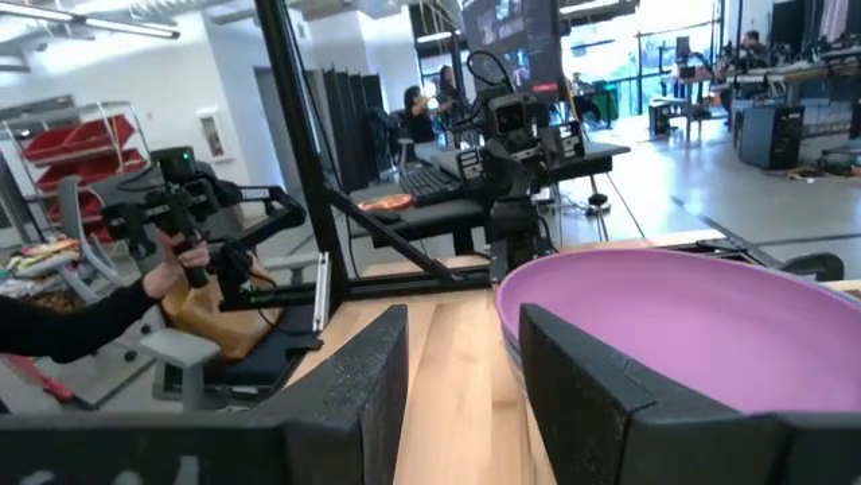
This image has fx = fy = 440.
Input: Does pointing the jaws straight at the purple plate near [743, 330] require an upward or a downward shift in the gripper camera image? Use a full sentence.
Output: For pointing at the purple plate, the required shift in the wrist image is down.
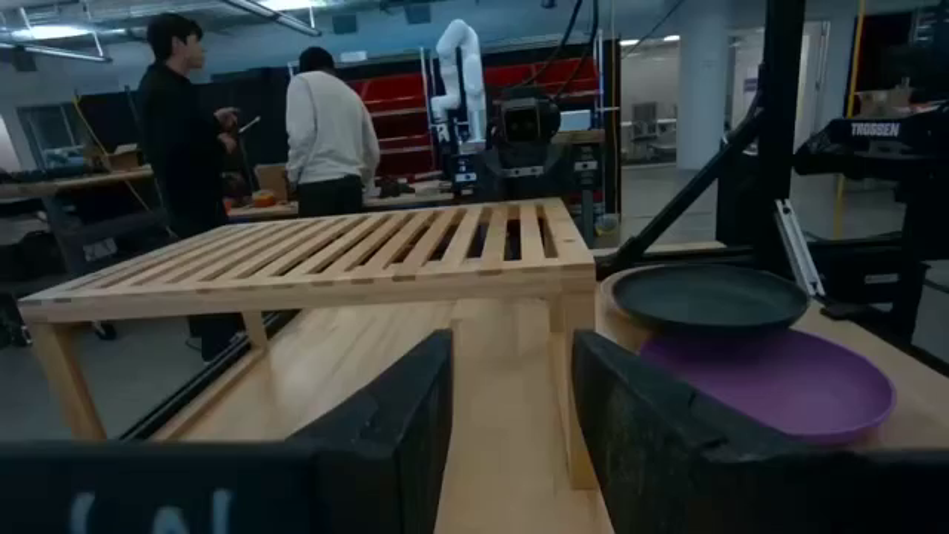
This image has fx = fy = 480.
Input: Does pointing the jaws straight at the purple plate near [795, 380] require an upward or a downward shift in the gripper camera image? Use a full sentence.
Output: For pointing at the purple plate, the required shift in the wrist image is down.
